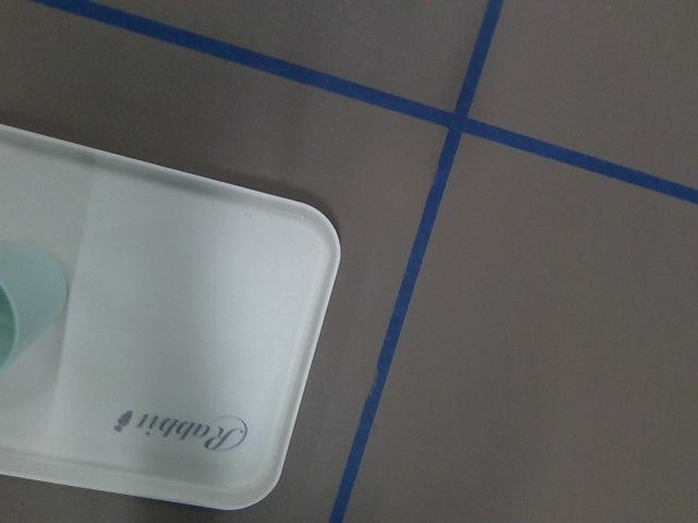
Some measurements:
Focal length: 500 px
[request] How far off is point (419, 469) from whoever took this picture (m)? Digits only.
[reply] 0.384
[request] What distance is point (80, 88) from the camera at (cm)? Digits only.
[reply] 31.1
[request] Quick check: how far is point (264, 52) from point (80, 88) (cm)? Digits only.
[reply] 11.6
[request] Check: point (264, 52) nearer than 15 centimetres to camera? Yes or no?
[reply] No.
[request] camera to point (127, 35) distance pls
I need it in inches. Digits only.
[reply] 12.2
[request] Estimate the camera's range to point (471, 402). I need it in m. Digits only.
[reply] 0.381
